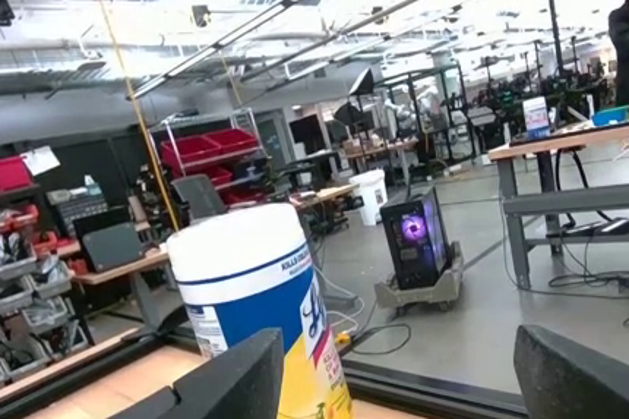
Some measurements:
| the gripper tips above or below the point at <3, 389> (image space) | Above. |
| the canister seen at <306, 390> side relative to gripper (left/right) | Left. |
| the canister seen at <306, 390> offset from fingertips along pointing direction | 0.22 m. |
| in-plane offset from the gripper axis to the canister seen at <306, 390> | 0.05 m to the left; 0.17 m down. |
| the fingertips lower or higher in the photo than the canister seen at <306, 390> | Higher. |
